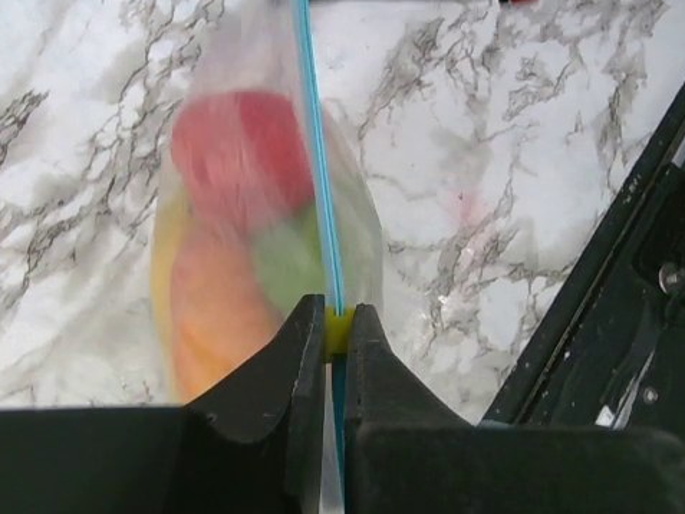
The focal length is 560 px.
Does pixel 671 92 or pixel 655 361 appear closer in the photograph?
pixel 655 361

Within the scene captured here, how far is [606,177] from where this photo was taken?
0.466m

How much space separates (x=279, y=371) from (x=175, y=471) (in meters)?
0.062

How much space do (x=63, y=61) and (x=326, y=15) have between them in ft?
0.639

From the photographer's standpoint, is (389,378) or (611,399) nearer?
(389,378)

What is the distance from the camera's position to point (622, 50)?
498mm

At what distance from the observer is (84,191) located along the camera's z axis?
0.374m

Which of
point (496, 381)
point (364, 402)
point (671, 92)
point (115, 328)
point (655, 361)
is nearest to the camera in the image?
point (364, 402)

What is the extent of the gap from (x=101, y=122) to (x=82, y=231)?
7.7 cm

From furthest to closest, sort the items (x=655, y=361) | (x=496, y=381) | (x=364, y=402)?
(x=655, y=361) → (x=496, y=381) → (x=364, y=402)

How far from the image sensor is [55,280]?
35.9 centimetres

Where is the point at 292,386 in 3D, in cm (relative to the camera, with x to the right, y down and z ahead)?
(-0.8, 2.0, 8.8)

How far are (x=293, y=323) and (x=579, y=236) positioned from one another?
1.263 feet

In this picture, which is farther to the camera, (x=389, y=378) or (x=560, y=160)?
(x=560, y=160)

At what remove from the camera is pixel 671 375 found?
0.437 meters

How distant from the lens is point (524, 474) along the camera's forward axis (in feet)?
0.104

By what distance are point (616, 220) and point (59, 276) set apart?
422 mm

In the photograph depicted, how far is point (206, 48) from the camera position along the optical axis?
0.413 meters

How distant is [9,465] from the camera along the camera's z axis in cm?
3.3

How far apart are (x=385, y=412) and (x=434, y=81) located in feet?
1.344

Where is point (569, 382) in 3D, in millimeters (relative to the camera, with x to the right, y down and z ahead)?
(172, 95, 422)

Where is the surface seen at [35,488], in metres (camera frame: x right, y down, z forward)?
(-0.017, 0.013, 0.032)

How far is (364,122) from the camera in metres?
0.427
